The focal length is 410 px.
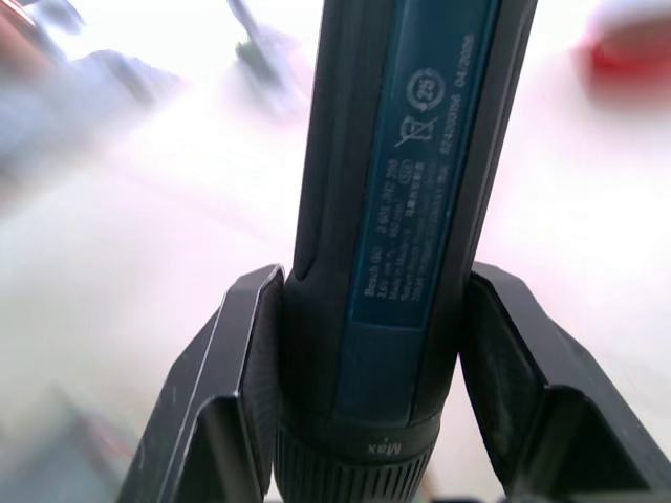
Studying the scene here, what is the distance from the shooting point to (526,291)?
0.069m

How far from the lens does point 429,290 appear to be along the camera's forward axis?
70 mm

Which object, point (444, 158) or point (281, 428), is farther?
point (281, 428)

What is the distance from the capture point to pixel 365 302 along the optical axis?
7.0 cm

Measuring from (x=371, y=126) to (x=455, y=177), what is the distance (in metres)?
0.015

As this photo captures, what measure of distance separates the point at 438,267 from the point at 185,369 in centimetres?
4.3

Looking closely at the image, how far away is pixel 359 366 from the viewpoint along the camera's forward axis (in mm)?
74

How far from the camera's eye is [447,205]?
0.213ft

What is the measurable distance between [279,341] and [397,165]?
0.141ft

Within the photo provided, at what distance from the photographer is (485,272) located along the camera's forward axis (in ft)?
0.246

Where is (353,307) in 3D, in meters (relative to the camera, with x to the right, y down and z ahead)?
(0.003, 0.010, 0.071)

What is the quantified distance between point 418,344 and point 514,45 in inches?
1.99

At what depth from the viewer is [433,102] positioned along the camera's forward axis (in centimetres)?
6.0

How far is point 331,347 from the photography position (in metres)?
0.075

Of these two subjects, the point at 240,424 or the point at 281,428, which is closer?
the point at 240,424

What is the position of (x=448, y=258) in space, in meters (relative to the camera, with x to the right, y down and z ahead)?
(0.019, 0.002, 0.069)

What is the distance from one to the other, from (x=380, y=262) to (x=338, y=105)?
26mm

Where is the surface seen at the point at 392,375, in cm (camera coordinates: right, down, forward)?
(1.1, 2.4, 7.5)

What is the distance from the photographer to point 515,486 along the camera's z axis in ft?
0.211

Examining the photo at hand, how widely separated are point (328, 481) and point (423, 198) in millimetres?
60

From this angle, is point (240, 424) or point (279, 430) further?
point (279, 430)
